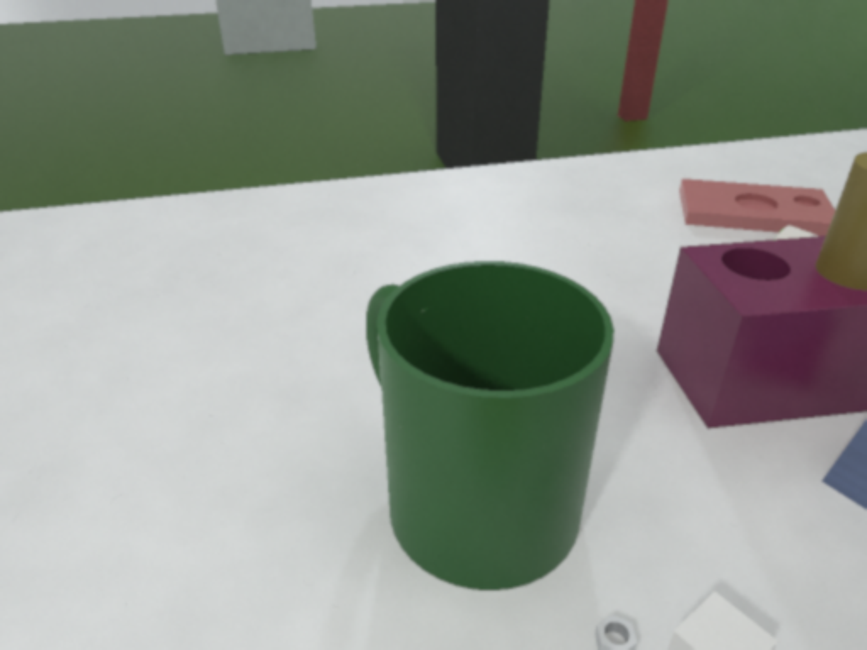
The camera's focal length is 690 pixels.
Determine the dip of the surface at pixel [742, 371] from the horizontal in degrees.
90 deg
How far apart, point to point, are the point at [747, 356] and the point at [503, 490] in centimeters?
15.1cm
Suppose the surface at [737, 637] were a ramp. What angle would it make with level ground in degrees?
0 deg
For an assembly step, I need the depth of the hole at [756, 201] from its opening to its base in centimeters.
0.5cm
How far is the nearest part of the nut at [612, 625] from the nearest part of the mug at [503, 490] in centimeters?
2.9cm
